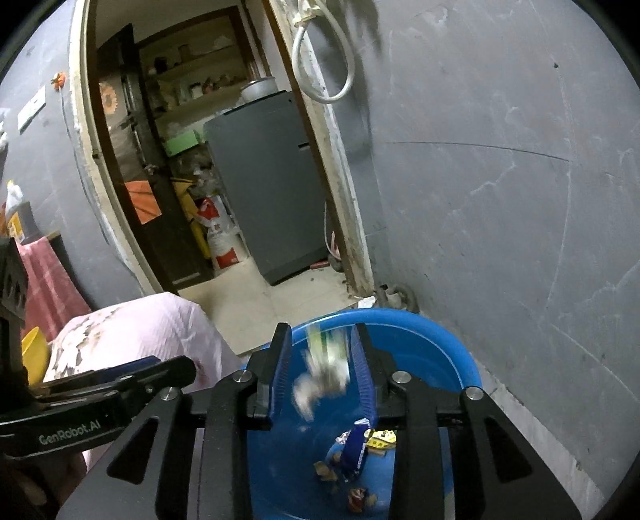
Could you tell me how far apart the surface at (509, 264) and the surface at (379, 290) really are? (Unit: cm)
Roughly 56.8 centimetres in a straight line.
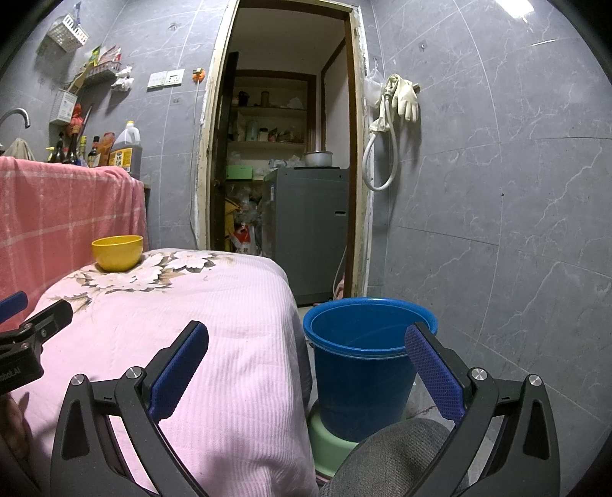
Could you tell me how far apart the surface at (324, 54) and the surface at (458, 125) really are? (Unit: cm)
Roughly 173.3 centimetres in a straight line.
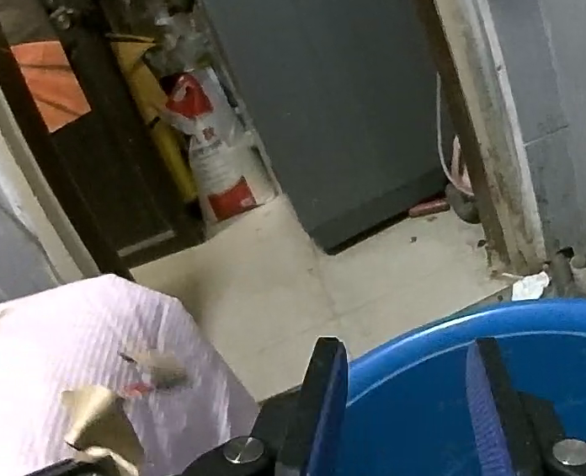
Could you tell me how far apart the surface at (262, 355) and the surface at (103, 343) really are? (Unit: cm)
Roughly 78.7 centimetres in a straight line.
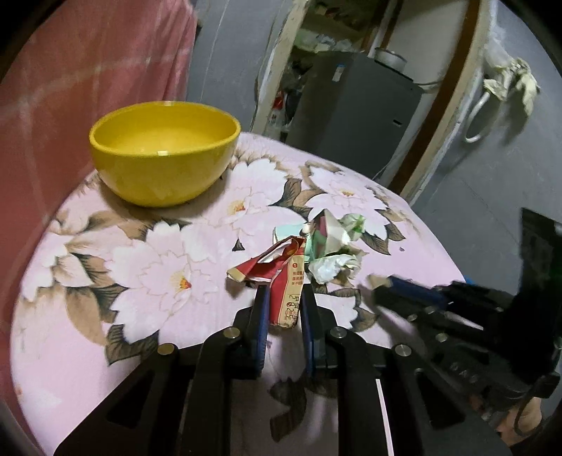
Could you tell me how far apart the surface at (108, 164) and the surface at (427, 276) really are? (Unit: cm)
Roughly 29.7 centimetres in a straight line.
